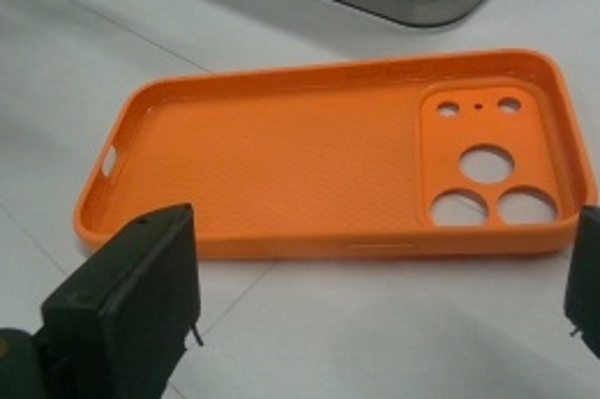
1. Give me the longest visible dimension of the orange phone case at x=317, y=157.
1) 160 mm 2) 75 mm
1
